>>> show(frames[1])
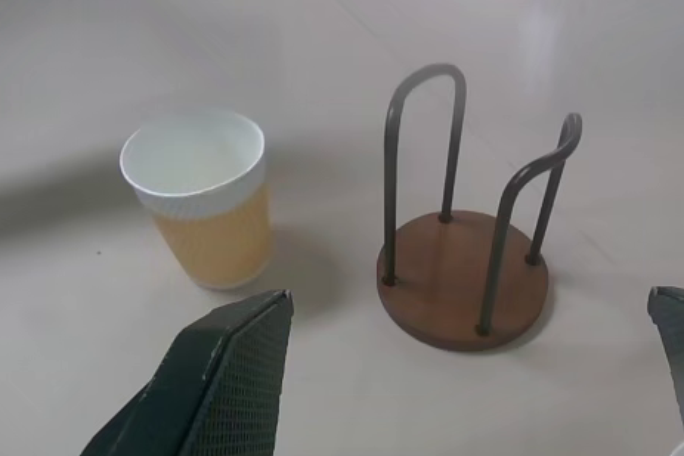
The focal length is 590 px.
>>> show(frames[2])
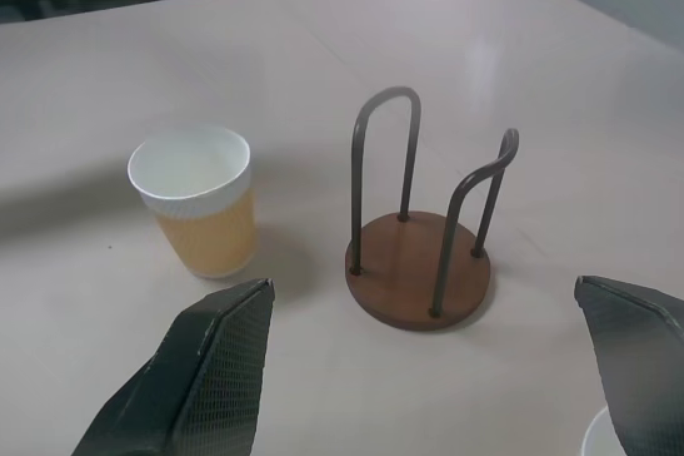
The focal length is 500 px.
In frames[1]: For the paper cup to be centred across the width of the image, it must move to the right.
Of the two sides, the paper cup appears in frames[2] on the left.
